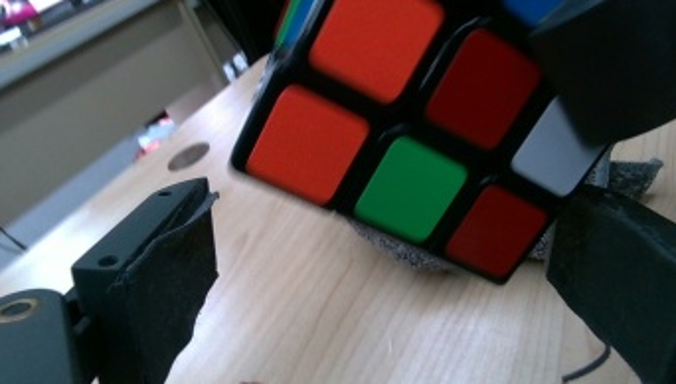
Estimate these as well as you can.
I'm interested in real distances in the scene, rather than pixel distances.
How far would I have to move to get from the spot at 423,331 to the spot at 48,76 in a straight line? ~157.4 cm
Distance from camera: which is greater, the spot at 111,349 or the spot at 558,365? The spot at 558,365
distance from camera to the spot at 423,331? ~20.2 cm
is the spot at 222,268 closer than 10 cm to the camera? No
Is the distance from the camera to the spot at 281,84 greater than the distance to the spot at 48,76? No
